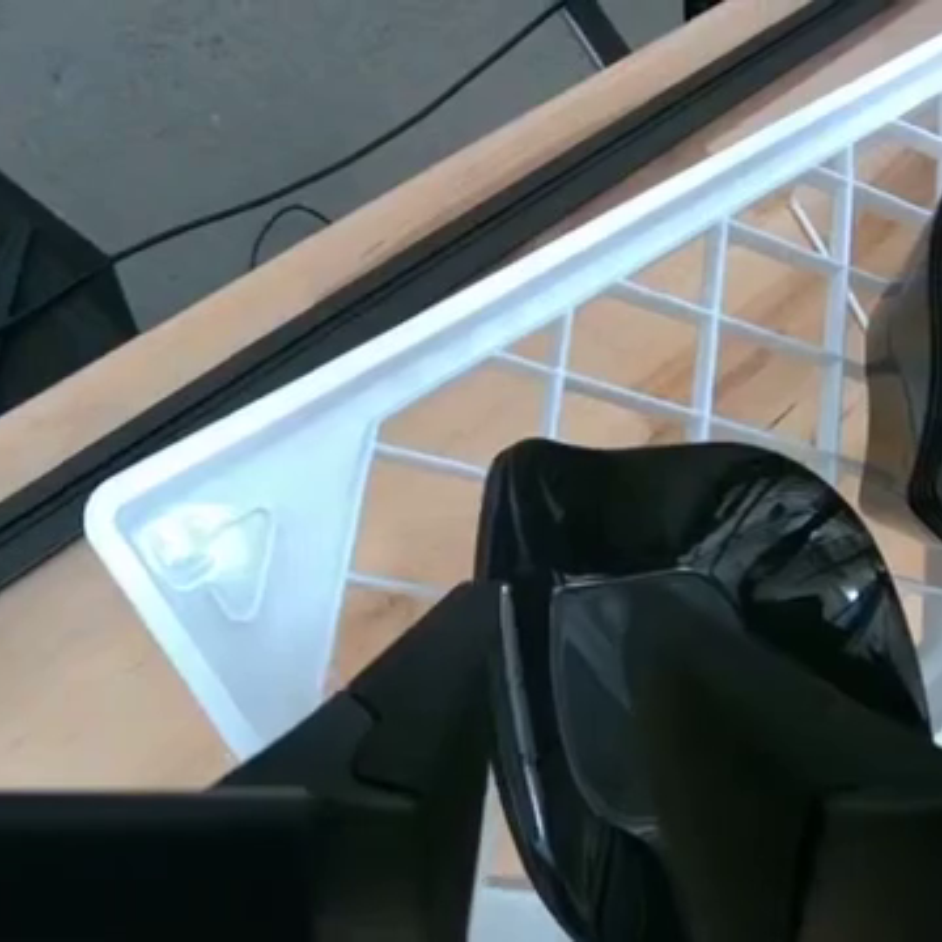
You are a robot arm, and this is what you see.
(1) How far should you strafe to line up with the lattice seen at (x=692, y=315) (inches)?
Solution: 1.4 inches right.
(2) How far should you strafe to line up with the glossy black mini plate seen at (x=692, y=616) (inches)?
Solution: 0.5 inches right.
